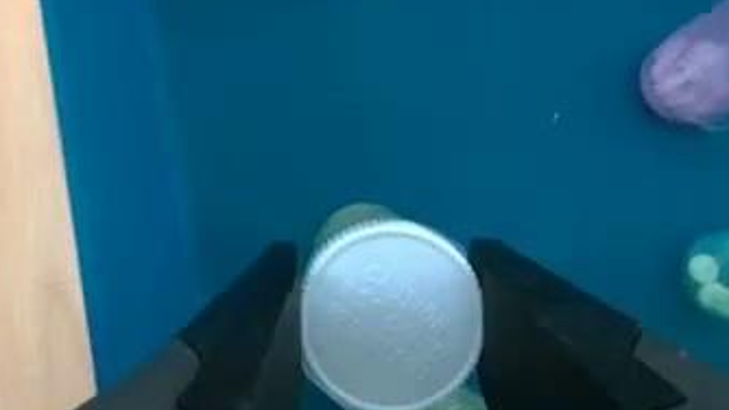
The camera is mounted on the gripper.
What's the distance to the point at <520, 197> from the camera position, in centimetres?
18.2
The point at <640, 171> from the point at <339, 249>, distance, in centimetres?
11.5
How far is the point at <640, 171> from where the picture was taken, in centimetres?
18.6
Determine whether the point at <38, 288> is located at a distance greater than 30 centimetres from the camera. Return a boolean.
False
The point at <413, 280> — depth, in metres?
0.101
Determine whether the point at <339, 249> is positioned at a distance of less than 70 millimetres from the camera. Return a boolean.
False
